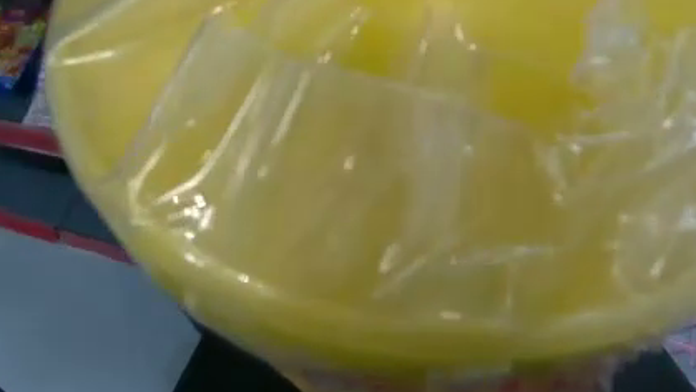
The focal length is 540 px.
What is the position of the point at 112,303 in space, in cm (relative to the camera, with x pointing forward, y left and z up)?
(123.3, 52.2, -23.9)

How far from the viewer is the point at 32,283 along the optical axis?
4.249 ft

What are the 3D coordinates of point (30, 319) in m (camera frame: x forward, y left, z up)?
(1.256, 0.715, -0.280)

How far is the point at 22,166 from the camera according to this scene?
4.331ft

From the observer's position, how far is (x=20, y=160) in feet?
4.330

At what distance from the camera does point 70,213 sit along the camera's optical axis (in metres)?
1.229

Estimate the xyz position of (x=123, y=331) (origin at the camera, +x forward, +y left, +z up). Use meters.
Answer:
(1.201, 0.484, -0.294)

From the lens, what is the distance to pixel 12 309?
1.277m

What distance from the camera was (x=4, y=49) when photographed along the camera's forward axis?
2.896 ft

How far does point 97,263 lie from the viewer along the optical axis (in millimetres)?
1281

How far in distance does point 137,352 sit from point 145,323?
0.063 meters

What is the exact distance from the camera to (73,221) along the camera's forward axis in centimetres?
121.3

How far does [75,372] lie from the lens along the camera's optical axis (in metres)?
1.186
